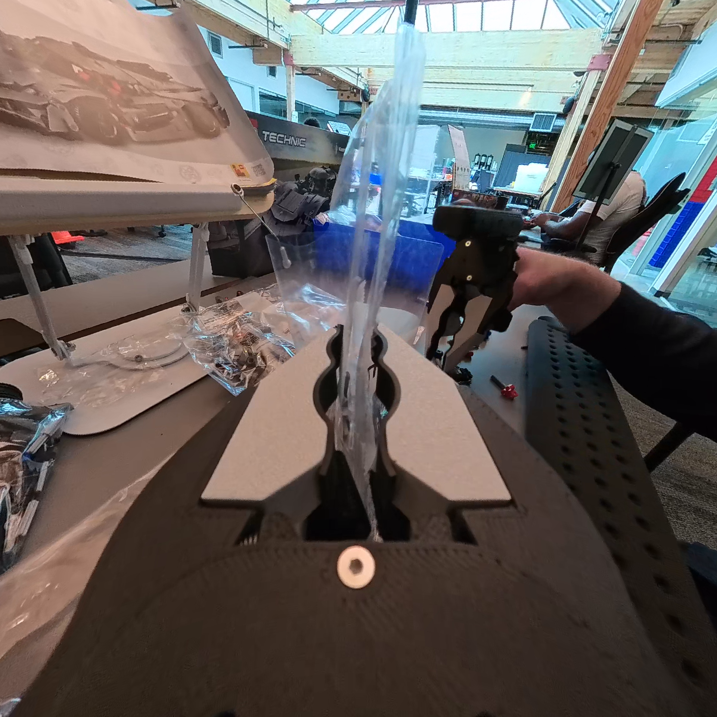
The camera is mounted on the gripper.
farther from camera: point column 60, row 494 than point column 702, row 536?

no

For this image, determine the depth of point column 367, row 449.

132 mm

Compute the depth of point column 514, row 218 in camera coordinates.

311 mm

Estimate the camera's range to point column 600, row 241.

1720 mm

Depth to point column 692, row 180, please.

3666 mm

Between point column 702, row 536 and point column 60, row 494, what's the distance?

1681 mm

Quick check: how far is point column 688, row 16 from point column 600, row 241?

6117 mm

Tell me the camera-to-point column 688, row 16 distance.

4387 mm

